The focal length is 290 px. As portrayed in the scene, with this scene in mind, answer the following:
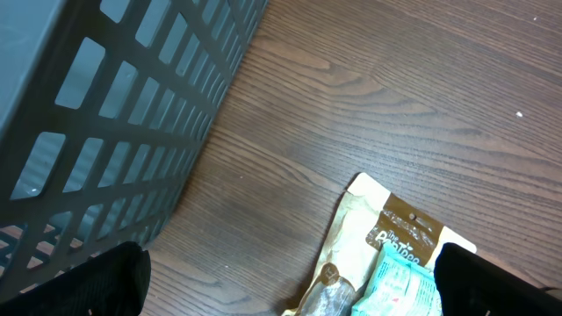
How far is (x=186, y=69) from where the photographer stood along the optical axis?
0.19 metres

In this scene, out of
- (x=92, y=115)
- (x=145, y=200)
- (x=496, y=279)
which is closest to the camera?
(x=496, y=279)

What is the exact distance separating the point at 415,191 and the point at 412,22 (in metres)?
0.20

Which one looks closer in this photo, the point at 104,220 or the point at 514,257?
the point at 104,220

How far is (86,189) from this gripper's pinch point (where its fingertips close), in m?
0.11

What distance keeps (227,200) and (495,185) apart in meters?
0.30

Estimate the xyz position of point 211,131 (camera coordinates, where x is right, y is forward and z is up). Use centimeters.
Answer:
(-8.4, 33.8, 3.3)

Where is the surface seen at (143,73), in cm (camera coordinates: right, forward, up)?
(-7.2, 14.6, 4.4)

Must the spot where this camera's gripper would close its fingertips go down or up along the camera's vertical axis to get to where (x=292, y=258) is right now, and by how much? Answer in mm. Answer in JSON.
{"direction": "down", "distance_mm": 80}

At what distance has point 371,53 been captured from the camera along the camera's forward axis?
0.33 meters

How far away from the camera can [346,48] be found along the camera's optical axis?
332 mm

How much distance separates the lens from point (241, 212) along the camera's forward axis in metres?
0.33

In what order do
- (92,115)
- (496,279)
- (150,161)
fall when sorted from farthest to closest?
(150,161)
(92,115)
(496,279)

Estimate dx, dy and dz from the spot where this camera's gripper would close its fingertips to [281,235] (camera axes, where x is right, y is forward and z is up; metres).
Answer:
(0.000, 0.232, -0.054)

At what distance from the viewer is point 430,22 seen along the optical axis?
1.073 feet

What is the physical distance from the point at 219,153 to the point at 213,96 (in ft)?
0.26

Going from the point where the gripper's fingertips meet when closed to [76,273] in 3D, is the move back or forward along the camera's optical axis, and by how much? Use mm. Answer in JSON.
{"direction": "back", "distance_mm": 26}

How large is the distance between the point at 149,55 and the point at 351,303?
28.5 centimetres

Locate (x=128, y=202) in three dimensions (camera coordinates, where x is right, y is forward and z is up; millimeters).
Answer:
(-108, 199, -31)

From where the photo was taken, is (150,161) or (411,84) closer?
(150,161)

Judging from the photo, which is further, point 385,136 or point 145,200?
point 385,136

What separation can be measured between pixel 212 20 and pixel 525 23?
352 millimetres

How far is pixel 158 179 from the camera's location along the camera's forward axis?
23.6 cm

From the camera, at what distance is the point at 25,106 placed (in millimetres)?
92

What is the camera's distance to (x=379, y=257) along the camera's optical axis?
0.30 m

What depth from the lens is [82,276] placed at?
0.225 ft

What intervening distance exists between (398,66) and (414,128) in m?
0.07
